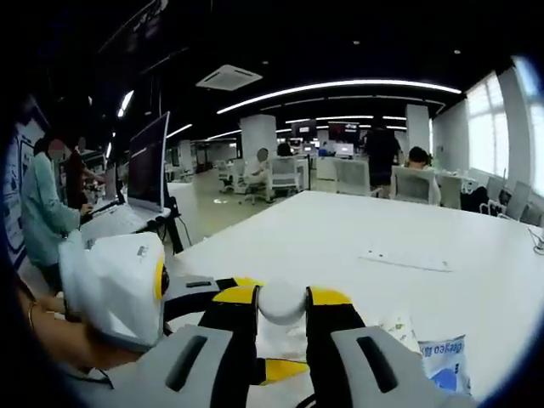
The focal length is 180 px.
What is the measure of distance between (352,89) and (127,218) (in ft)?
17.55

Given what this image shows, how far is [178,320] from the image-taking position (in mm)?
241

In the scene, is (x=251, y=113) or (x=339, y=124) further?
(x=251, y=113)

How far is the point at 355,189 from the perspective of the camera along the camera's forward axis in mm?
1887

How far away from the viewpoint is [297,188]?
3.20m

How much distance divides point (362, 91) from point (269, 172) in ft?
12.18

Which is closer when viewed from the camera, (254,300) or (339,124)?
(254,300)

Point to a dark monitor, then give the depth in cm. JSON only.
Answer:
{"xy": [148, 163], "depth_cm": 37.9}

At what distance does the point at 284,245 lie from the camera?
508mm

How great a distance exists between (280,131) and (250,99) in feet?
5.88

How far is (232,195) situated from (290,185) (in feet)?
5.70

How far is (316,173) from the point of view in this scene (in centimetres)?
511.7

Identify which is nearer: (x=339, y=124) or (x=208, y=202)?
(x=339, y=124)

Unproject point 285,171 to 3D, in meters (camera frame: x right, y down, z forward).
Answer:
(0.090, -0.608, 2.999)

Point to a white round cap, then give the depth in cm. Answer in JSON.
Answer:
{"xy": [281, 303], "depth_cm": 9.7}

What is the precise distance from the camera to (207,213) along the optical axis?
10.259 ft

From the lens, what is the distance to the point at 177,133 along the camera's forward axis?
4713 mm

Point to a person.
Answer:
(44, 217)

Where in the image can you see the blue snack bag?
(444, 361)

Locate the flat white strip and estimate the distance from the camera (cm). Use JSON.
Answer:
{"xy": [405, 260], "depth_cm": 36.4}

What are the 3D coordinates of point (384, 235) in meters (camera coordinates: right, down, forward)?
(0.337, 0.090, 0.502)

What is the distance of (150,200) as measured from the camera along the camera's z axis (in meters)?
0.38

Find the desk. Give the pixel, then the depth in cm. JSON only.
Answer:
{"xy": [340, 229], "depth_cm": 57.1}
